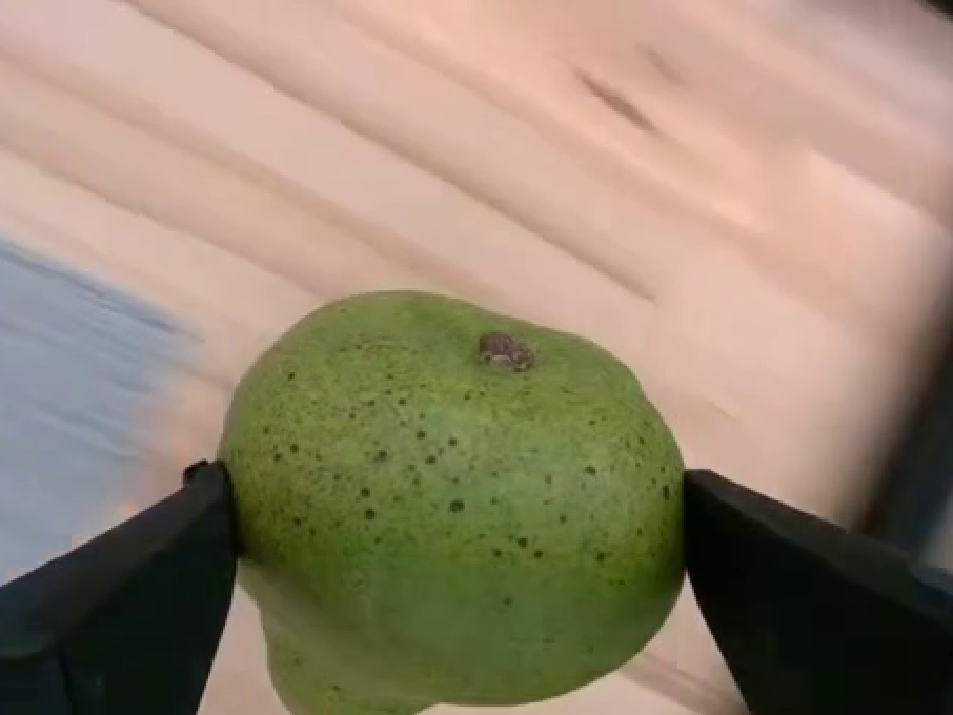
fingertip-to-green pear @ (451, 501) distance = 0.9 in
